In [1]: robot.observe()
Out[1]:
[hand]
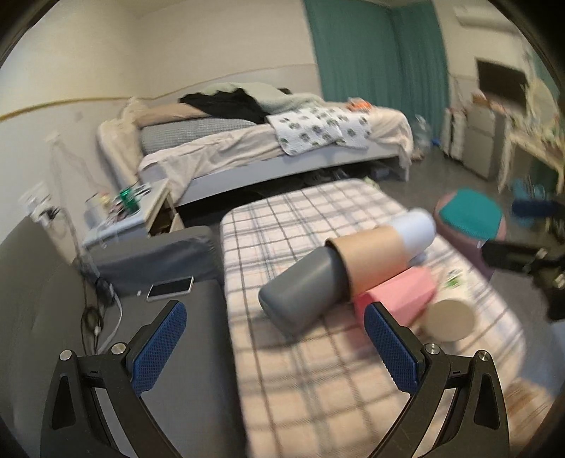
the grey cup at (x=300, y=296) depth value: 22.7 centimeters
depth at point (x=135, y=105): 130.7 centimeters
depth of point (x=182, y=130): 123.1 centimeters
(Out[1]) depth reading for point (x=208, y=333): 48.9 centimeters
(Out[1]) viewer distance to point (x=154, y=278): 62.8 centimeters
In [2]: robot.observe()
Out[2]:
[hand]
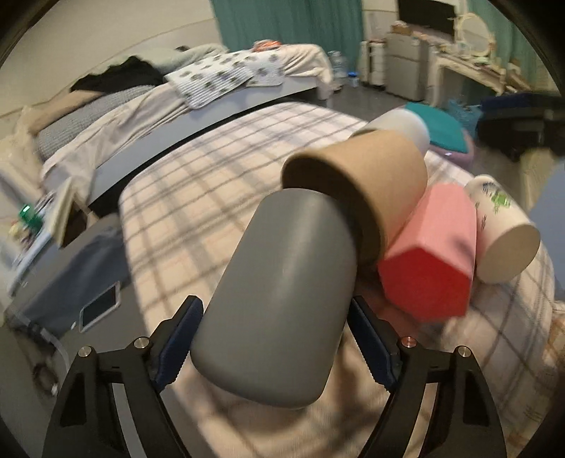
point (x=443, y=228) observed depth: 9.3 centimeters
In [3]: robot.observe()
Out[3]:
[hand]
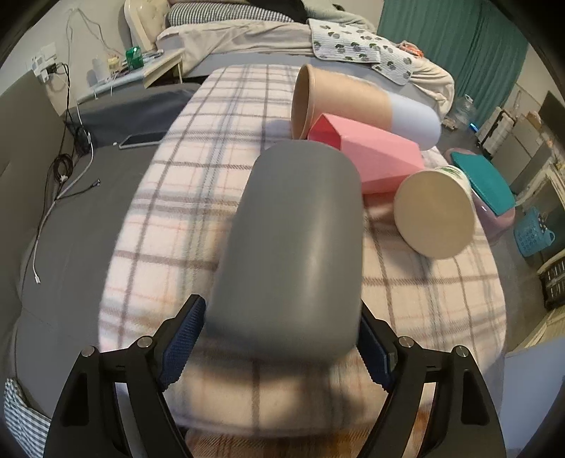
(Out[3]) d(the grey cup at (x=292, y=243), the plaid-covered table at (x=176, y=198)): 13.0 centimeters
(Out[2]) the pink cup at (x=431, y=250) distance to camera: 8.6 centimeters
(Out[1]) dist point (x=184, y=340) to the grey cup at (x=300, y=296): 40.1 centimeters
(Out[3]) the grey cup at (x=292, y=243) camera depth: 8.2 centimeters
